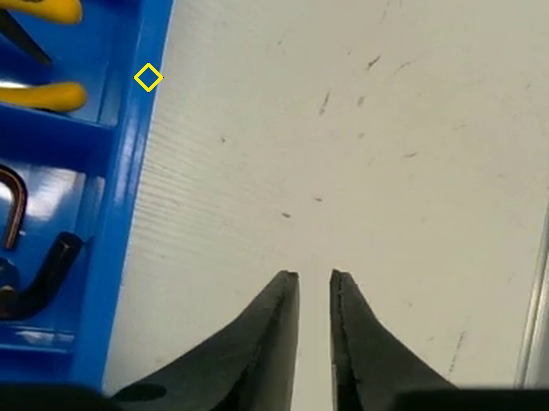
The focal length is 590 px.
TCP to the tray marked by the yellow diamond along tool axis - 86 millimetres
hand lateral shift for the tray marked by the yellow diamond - 60 millimetres to the left
